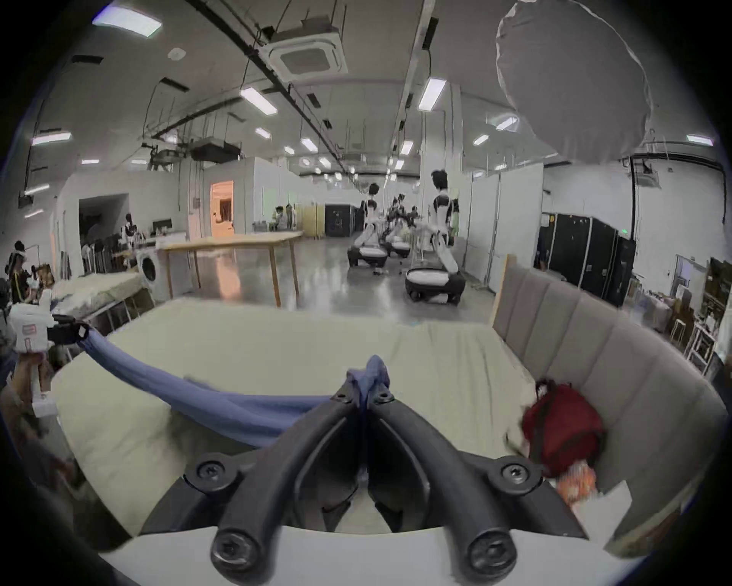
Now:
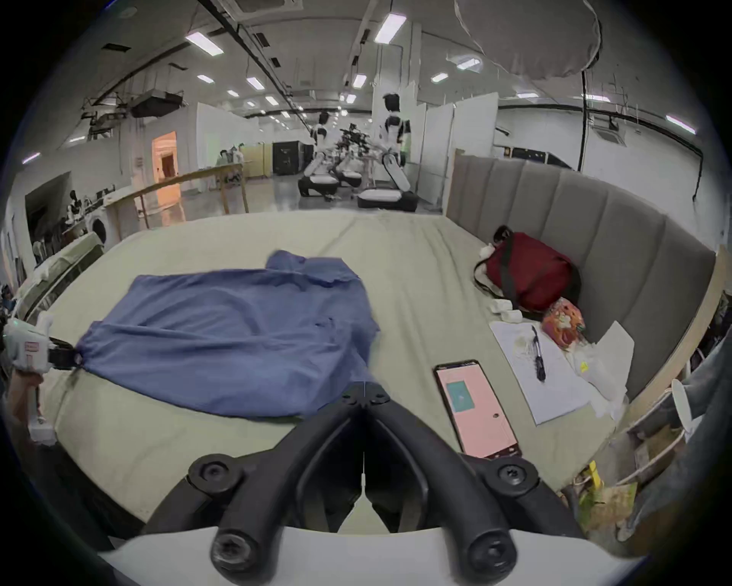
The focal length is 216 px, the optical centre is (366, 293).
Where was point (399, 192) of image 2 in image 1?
[447, 275]
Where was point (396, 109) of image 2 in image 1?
[444, 187]
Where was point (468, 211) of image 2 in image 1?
[516, 330]
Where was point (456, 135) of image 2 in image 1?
[502, 210]
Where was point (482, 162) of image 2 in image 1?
[536, 280]
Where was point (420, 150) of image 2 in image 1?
[467, 224]
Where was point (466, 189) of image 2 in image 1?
[516, 305]
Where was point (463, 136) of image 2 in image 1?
[510, 214]
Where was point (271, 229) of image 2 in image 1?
[317, 346]
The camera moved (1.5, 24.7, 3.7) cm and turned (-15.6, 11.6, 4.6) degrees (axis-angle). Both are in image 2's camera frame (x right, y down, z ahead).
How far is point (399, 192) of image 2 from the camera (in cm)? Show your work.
Same point in image 1: (447, 275)
Lens distortion: too large to triangulate
Estimated depth ~ 230.1 cm
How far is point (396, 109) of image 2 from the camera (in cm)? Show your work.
Same point in image 1: (444, 187)
Lens distortion: too large to triangulate
Estimated depth ~ 183.7 cm
